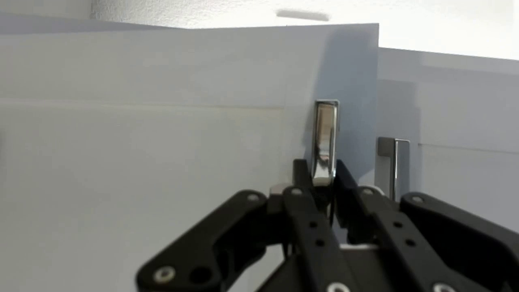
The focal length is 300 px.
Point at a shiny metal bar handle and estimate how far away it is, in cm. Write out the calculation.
Pixel: (324, 140)
Edges: (323, 185), (327, 99)
Size in the image = √((327 − 323)² + (185 − 99)²) = 86 px
Real size ≈ 4.3 cm
Depth = focal length × real size / size in the image = 300 × 4.3 / 86 = 15.0 cm
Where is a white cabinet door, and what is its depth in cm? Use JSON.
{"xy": [182, 162], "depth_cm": 25.6}
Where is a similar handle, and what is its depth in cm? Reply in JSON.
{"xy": [399, 166], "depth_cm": 25.4}
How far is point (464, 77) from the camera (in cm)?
28.5
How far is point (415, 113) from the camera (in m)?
0.272
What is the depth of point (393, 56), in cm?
29.5
